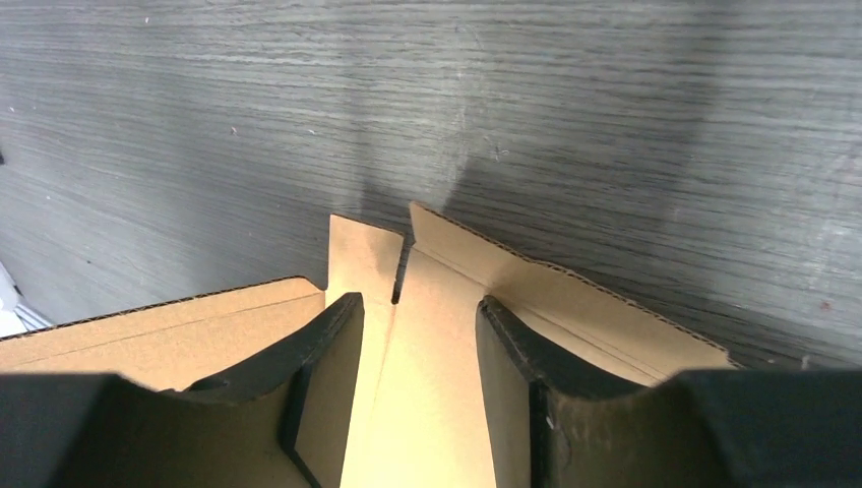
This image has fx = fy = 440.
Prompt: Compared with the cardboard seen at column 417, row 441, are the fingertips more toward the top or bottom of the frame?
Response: top

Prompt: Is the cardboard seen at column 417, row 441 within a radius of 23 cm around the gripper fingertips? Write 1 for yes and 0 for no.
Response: 1

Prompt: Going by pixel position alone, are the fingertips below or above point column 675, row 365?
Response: above

